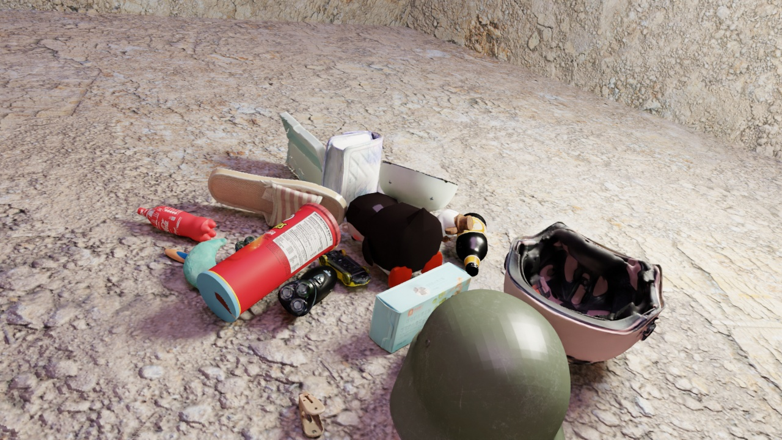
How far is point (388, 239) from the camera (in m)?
0.91
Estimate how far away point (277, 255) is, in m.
0.79
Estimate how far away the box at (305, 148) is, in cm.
119.9
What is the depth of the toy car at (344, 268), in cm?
93.3
